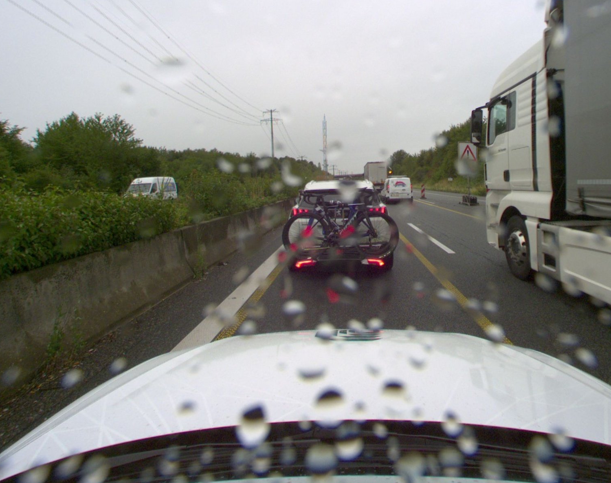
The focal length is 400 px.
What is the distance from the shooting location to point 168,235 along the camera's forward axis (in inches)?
244

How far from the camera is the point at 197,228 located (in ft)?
23.1

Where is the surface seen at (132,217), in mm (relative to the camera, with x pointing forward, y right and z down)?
(5169, -2132, -322)

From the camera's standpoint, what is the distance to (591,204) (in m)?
3.82

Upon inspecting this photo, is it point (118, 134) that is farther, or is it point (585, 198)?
point (118, 134)

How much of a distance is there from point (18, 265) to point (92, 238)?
0.94 m

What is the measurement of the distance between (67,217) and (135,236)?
1.44 metres

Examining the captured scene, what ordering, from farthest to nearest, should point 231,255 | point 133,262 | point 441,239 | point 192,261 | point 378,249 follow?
point 441,239 → point 231,255 → point 192,261 → point 378,249 → point 133,262

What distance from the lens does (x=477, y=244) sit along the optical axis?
910 cm

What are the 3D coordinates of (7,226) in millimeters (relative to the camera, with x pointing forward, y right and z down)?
(3398, -2352, -145)

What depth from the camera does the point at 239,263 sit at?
25.8 ft

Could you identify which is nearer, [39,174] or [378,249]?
[378,249]

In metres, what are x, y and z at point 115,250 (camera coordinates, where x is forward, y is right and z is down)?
(4.88, -2.18, 0.08)

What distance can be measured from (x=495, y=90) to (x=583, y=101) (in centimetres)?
272

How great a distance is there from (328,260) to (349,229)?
656mm

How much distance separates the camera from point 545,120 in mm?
4578

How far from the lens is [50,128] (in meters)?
44.3

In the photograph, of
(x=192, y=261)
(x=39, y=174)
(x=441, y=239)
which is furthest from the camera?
(x=39, y=174)

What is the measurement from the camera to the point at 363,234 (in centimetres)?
584

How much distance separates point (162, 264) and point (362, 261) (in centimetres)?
284

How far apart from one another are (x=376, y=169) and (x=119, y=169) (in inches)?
1180

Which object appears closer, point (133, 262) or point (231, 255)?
point (133, 262)

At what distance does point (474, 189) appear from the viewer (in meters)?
39.3
